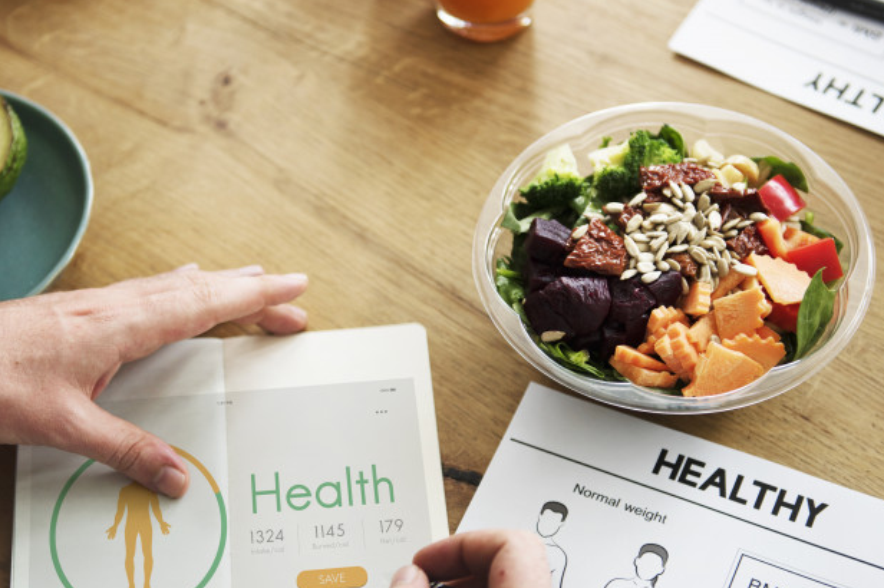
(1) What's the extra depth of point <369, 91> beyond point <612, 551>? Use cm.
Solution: 13.1
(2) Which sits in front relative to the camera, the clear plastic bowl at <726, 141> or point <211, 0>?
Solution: clear plastic bowl at <726, 141>
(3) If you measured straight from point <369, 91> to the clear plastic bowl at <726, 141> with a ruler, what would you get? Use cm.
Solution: 18.4
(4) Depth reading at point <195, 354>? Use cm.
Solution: 56.4
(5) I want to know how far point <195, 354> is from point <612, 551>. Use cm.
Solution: 20.5
